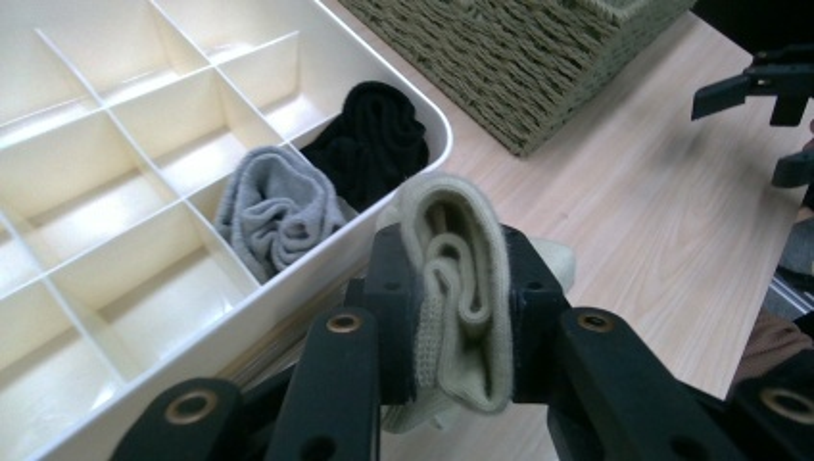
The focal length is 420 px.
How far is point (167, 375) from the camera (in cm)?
13.8
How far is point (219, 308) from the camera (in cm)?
21.3
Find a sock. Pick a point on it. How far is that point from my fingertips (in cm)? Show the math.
Where the fingertips would meet: at (443, 258), depth ≈ 11.4 cm
Sock: at (281, 214), depth ≈ 18.2 cm
Forward = object depth − fingertip depth = 18.2 − 11.4 = 6.8 cm
Right of the fingertips ≈ -6.5 cm
Down from the fingertips ≈ -1.5 cm
Straight-line distance = √(forward² + right² + down²) = √(6.8² + (-6.5)² + (-1.5)²) = 9.5 cm
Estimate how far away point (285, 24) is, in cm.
25.6
